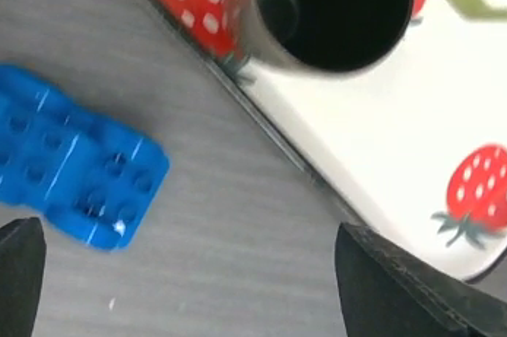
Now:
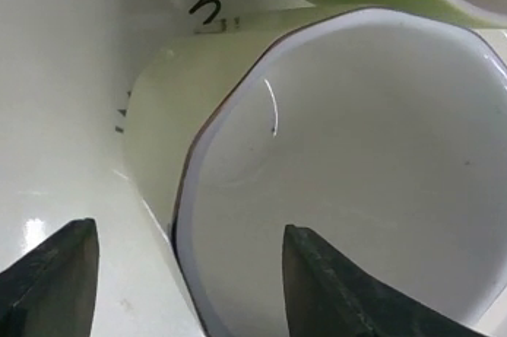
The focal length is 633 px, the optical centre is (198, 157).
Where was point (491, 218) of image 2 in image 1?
out of view
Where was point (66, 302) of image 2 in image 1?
on the gripper
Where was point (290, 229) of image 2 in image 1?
on the gripper
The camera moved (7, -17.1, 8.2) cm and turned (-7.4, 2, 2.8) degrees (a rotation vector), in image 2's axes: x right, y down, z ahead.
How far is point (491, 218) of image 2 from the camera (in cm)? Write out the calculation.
Match in image 1: out of view, so can't triangulate
Depth ≈ 14.2 cm
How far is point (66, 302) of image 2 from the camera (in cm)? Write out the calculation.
Match in image 1: it moves with the camera, so can't triangulate
Depth ≈ 11.1 cm
